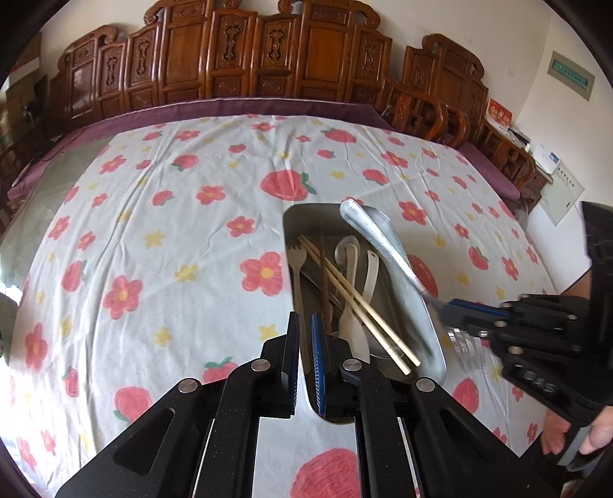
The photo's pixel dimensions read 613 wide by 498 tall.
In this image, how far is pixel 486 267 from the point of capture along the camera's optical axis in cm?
31.9

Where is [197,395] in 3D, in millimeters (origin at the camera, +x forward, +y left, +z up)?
(63, 36, -44)

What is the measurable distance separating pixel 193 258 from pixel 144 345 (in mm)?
113

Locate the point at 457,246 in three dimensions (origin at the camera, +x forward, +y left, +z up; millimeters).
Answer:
(333, -251, 24)

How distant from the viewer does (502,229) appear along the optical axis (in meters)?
0.407

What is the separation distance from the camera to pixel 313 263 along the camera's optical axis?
0.838ft

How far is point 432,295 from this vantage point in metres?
0.268

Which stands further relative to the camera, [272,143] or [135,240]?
[272,143]

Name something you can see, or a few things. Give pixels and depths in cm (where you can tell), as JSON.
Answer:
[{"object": "metal fork", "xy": [383, 249]}, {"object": "flowered tablecloth", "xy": [173, 249], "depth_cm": 25.1}, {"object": "white fork", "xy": [297, 257], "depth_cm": 24.5}, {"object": "metal tray", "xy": [425, 326], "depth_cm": 19.1}]

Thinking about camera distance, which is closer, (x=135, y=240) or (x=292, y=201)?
(x=135, y=240)

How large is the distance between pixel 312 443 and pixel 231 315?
144 millimetres

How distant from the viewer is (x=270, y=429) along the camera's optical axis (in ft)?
0.533

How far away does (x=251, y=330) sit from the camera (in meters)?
0.213

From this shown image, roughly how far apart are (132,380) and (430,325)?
283 millimetres

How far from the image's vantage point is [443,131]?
64.8 cm

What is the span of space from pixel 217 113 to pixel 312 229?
80.8 centimetres

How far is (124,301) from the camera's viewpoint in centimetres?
20.1

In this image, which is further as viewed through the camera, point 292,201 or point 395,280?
point 292,201
